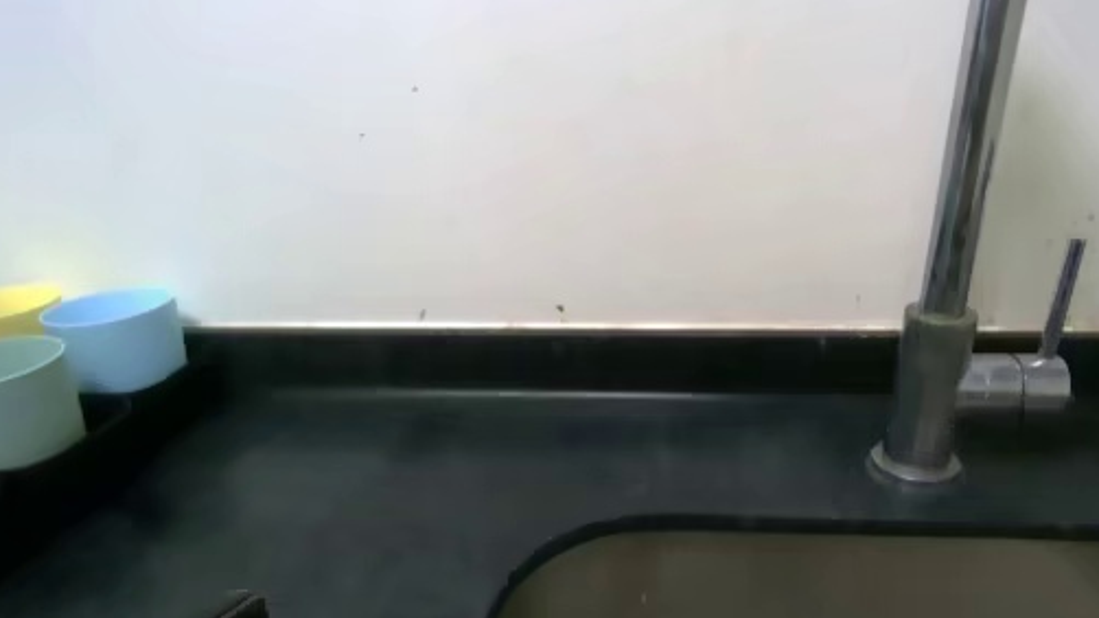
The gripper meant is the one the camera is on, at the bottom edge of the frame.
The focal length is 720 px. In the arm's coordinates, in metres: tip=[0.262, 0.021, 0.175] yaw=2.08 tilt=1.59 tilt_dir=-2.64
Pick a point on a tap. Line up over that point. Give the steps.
Tap: pixel (951, 255)
Going straight down, the gripper lands: below the picture
Offset right in the picture ≈ 0.162 m
Offset up in the picture ≈ 0.282 m
Picture right, in the arm's axes = (cos(yaw), sin(yaw)) = (cos(2.08), sin(2.08)) = (-0.487, 0.873)
Picture up, in the arm's axes = (-sin(yaw), cos(yaw)) = (-0.873, -0.487)
Move = offset right × picture right + offset up × picture up = 0.162 × (-0.487, 0.873) + 0.282 × (-0.873, -0.487) = (-0.325, 0.004) m
New position = tip + move = (0.262, 0.021) + (-0.325, 0.004) = (-0.063, 0.025) m
Distance to move = √((-0.325)² + 0.004²) = 0.325 m
Lined up to begin with (within 0.02 m)? 0.325 ≥ 0.02, so no
